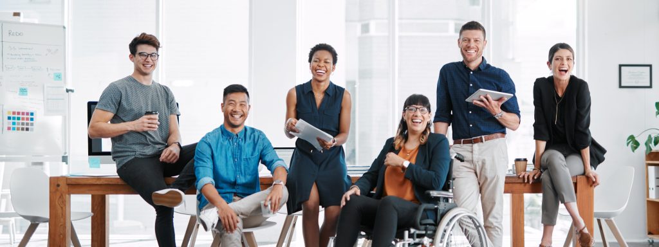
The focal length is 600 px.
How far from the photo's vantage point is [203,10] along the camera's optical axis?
5840mm

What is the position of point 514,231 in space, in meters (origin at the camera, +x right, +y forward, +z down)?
(1.16, 3.78, 0.67)

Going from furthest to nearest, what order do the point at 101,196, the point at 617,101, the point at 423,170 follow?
the point at 617,101
the point at 101,196
the point at 423,170

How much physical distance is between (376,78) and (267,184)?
281cm

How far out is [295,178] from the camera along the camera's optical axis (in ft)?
9.93

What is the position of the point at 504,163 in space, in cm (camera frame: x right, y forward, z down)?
(92, 316, 21)

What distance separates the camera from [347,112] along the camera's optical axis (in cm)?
315

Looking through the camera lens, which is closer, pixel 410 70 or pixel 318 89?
pixel 318 89

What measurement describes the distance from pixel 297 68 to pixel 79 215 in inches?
97.1

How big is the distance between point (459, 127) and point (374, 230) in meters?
0.83

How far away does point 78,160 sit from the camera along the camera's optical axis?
579 cm

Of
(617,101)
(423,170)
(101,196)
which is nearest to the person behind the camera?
(423,170)

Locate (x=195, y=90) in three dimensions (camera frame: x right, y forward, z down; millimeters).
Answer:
(-1289, 5836, -320)

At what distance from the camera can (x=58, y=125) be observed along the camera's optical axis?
17.3ft

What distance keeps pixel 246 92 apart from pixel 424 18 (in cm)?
320

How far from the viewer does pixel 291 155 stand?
3482 mm

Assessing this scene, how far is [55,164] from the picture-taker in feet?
18.9

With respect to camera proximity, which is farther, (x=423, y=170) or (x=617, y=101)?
(x=617, y=101)

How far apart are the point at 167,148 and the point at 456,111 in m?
1.55

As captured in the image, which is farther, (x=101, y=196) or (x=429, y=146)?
(x=101, y=196)

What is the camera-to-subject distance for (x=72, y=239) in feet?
12.0

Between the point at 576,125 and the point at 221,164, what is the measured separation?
191 centimetres

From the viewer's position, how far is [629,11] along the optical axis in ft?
18.3
